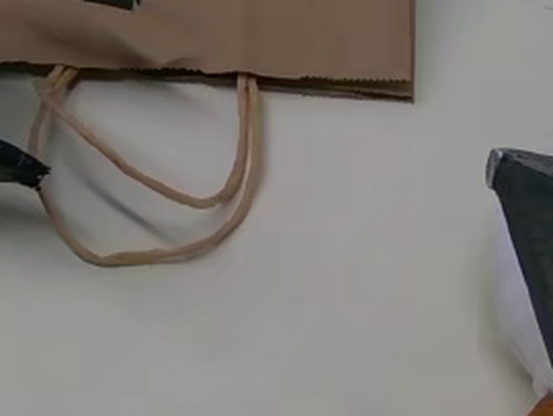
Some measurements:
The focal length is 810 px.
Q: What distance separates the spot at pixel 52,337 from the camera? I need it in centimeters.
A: 25 cm
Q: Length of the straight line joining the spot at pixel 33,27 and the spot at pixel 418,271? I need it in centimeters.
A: 19 cm
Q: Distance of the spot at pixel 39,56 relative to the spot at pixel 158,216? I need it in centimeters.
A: 10 cm
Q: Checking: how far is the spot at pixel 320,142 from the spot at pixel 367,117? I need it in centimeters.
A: 2 cm
